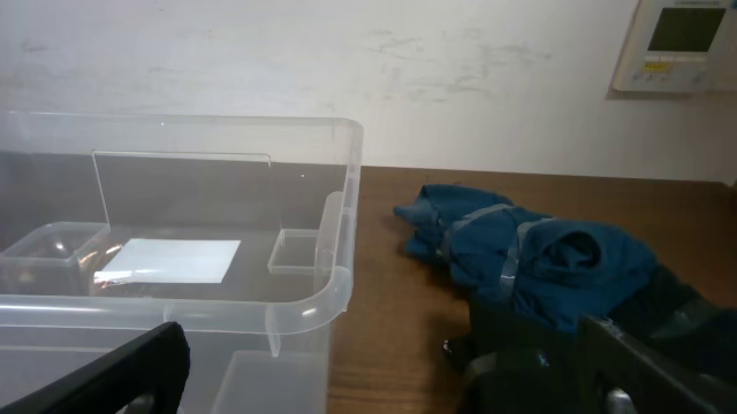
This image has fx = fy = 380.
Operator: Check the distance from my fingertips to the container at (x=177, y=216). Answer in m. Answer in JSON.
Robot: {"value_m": 0.406}
